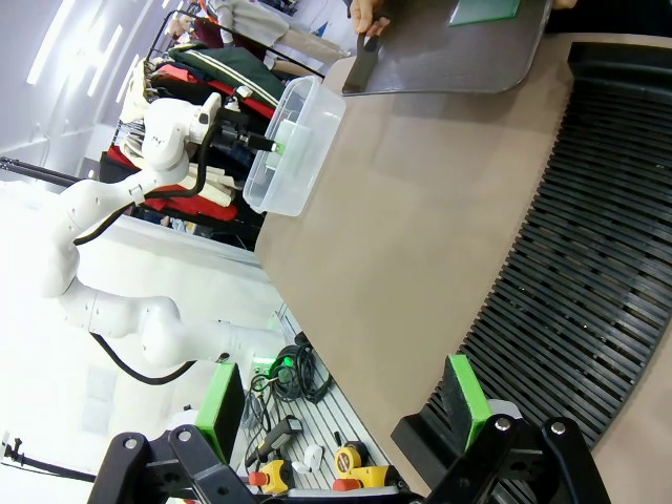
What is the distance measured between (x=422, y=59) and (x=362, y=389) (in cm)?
48.5

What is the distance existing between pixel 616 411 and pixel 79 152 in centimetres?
598.6

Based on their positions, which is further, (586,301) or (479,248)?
(479,248)

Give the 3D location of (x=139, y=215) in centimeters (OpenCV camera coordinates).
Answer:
(-131.2, -29.2, 228.8)

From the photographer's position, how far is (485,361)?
1.143 feet

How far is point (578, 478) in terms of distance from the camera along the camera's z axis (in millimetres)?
66

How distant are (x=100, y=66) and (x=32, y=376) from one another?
13.398 ft

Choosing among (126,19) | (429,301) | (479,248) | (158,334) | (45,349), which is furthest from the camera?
(126,19)

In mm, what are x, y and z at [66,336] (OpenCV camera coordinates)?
(-1501, 429, 1712)

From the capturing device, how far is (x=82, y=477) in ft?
1.735

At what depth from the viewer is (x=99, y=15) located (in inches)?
114.88

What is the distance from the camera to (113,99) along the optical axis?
4.987 metres

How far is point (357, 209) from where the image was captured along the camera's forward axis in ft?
2.195

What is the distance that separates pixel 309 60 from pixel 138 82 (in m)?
1.982

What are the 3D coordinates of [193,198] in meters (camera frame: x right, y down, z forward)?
(-0.806, -0.343, 2.030)

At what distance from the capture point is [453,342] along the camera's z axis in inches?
16.36

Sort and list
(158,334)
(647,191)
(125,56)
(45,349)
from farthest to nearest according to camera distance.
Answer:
(125,56)
(45,349)
(158,334)
(647,191)

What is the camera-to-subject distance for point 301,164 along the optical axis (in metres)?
0.800

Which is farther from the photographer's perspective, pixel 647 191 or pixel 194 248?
pixel 194 248

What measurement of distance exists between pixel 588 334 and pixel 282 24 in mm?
3331

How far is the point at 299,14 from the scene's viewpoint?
15.475 feet

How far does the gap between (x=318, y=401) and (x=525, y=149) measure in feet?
2.281

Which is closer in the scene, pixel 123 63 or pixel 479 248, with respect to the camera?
pixel 479 248
